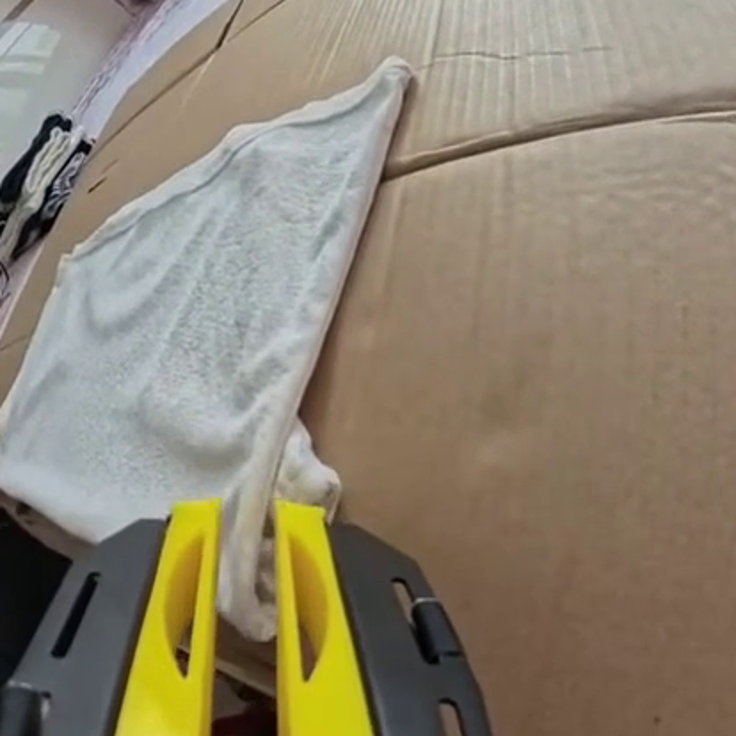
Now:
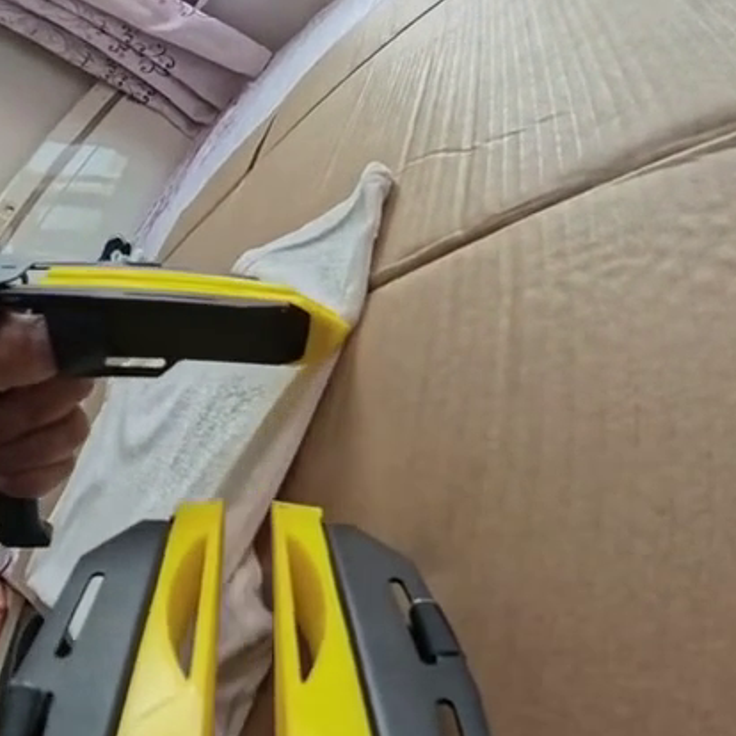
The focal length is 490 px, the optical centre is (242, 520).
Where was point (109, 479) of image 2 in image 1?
[77, 361]
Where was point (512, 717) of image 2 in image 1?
[593, 550]
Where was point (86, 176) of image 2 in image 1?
[16, 55]
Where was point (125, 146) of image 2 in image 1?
[60, 21]
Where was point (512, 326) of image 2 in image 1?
[569, 224]
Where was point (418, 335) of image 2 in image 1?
[469, 219]
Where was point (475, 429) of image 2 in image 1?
[539, 308]
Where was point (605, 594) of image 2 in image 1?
[665, 451]
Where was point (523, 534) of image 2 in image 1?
[592, 399]
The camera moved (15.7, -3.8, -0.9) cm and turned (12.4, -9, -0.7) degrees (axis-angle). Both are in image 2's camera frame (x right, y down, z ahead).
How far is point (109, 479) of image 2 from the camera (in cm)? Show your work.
In image 1: (77, 361)
Lens distortion: too large to triangulate
Depth ≈ 144.2 cm
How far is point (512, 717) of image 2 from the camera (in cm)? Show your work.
In image 1: (593, 550)
Lens distortion: too large to triangulate
Depth ≈ 29.7 cm
